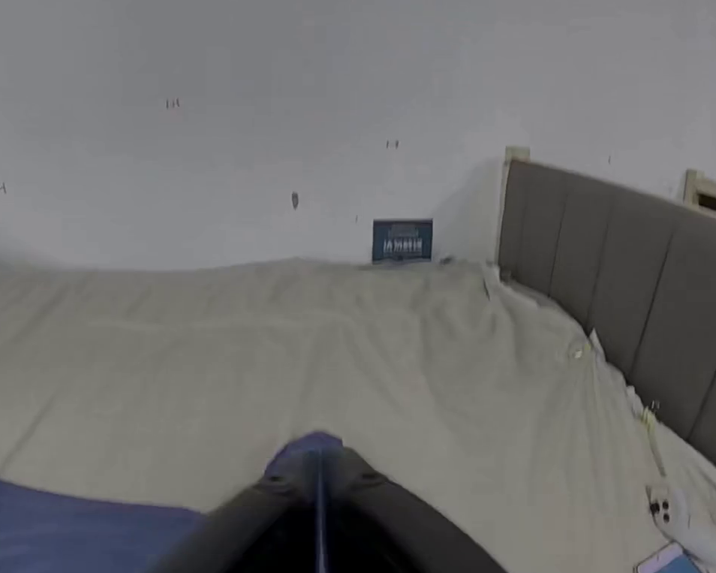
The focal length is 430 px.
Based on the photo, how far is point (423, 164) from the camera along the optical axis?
3.839ft

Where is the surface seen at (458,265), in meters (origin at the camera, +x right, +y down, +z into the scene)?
(0.275, -0.056, 1.150)

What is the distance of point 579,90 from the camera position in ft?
3.687

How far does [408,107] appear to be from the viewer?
110.7 centimetres

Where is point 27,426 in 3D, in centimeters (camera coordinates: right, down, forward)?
(-47.2, 21.0, 47.2)

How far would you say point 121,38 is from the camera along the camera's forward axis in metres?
0.930

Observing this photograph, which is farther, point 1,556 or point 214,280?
point 214,280

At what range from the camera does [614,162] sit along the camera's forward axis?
122.2 cm

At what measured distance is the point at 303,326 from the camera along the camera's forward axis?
815 millimetres

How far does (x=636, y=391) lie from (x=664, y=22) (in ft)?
4.335

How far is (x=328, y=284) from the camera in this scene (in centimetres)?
102.7

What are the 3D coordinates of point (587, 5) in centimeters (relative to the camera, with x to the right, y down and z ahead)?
(73.5, -85.8, 101.9)

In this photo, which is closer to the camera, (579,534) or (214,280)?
(579,534)

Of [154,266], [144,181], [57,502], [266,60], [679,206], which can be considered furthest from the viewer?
[154,266]

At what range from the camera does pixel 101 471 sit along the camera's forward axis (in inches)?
17.13

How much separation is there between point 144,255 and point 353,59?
828 millimetres

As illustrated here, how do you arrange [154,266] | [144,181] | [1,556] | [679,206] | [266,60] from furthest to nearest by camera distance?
[154,266]
[144,181]
[266,60]
[679,206]
[1,556]

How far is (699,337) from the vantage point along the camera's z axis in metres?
0.451

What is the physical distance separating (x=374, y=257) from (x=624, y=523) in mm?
982

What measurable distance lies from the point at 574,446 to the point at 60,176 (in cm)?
140.9

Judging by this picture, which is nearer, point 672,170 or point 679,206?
point 679,206

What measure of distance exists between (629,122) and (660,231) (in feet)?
2.970

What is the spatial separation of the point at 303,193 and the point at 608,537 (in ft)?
3.447
